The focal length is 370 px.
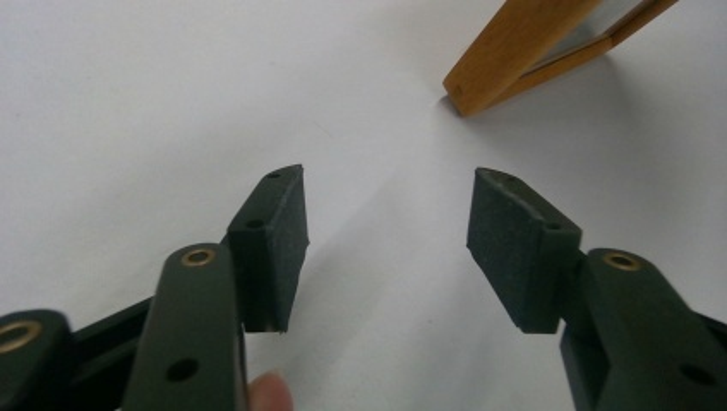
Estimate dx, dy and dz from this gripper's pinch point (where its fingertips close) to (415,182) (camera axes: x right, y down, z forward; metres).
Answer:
(0.017, -0.005, 0.046)

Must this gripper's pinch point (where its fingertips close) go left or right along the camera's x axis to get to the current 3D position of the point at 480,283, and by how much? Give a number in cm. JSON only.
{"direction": "right", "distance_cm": 3.8}

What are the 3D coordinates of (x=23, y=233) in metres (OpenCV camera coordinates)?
(-0.113, 0.009, 0.122)

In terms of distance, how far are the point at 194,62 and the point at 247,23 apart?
3.9cm

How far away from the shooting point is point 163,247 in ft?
0.413

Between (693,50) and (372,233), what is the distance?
0.248m

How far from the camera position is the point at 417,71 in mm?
190

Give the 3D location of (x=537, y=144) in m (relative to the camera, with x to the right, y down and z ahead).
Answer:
(0.082, -0.029, 0.174)

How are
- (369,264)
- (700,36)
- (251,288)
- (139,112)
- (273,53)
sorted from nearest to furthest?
(251,288)
(369,264)
(139,112)
(273,53)
(700,36)

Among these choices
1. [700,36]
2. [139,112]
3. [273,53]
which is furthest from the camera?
[700,36]

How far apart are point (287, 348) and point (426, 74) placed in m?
0.145

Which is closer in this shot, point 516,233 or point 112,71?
point 516,233

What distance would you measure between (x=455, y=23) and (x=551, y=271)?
0.185 m

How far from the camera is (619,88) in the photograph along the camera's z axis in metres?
0.204

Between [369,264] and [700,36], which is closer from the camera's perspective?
[369,264]

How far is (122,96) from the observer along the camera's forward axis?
0.157 meters

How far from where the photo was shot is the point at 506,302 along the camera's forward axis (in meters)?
0.087

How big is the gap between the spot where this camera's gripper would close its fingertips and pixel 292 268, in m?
0.035

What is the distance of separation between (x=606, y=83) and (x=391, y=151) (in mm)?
138

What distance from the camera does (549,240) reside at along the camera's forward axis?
0.074 metres

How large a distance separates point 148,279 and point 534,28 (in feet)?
0.509

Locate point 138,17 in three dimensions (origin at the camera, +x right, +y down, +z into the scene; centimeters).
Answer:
(-11.2, -9.4, 18.4)

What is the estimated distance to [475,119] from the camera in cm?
17.7

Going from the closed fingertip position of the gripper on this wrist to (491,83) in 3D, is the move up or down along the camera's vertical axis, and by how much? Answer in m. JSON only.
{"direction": "up", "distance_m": 0.046}

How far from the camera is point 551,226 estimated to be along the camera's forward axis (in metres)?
0.075

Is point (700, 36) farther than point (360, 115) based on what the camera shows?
Yes

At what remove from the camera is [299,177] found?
0.329ft
